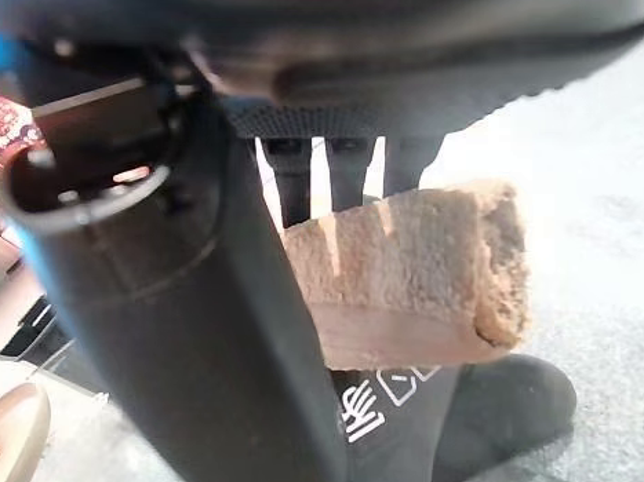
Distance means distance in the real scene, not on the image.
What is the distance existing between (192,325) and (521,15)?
0.064 meters

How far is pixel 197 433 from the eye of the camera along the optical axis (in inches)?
3.00

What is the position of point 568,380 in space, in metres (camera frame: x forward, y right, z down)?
(0.463, 0.271, 0.155)

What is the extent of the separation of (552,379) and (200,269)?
19.00 inches

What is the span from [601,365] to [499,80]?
1.722 feet

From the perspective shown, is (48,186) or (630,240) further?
(630,240)

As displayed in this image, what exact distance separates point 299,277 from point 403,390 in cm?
7.6

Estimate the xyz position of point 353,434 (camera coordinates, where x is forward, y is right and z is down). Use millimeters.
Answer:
(183, 14, 86)

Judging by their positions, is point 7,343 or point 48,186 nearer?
point 48,186

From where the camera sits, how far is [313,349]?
93 millimetres

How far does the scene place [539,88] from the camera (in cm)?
6.6

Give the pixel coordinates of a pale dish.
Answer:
(6, 453)

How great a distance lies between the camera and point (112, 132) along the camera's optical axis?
0.060 metres

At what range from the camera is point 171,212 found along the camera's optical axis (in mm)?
60

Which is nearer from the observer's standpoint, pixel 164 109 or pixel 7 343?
pixel 164 109

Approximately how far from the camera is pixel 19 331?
2.720 feet

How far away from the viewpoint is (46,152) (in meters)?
0.060

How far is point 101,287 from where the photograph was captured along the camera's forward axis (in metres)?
0.060
